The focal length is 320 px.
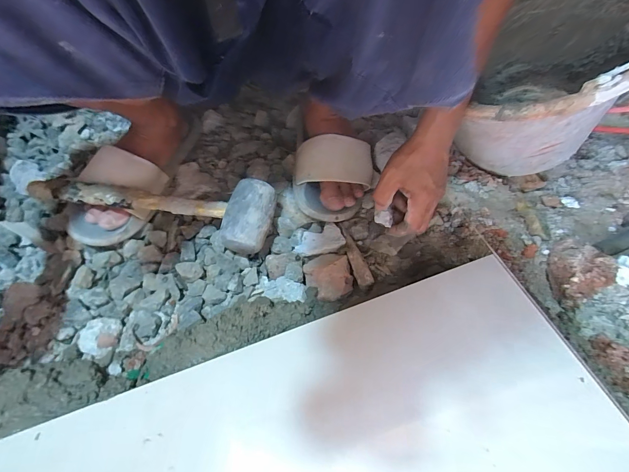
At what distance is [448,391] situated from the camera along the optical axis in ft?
1.615

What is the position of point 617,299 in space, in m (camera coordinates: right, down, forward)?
(0.372, 0.078, 0.399)

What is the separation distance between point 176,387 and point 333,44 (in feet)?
1.140

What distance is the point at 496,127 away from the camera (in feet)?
1.342

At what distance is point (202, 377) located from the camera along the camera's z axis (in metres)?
0.310

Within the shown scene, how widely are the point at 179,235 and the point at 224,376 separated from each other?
227 millimetres

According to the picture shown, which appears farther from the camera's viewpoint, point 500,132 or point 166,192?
point 166,192

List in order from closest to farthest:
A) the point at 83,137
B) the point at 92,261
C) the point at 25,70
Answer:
the point at 25,70
the point at 92,261
the point at 83,137

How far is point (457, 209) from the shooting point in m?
0.465

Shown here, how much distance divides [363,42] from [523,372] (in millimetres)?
395

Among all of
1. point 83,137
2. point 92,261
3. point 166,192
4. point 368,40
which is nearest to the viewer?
point 368,40

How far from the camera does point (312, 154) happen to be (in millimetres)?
483

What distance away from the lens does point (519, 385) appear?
15.26 inches

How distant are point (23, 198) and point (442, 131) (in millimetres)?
609

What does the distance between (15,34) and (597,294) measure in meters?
0.605

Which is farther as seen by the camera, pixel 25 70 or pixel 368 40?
pixel 368 40

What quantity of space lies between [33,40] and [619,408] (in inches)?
20.67

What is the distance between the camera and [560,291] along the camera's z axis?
1.316 feet

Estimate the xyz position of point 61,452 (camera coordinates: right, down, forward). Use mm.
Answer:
(-216, 184, 276)

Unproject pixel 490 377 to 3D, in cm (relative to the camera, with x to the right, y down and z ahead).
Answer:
(23.1, 18.6, 42.7)

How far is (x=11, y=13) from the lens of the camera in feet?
0.582

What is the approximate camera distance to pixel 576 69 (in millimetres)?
497

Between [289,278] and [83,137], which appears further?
[83,137]
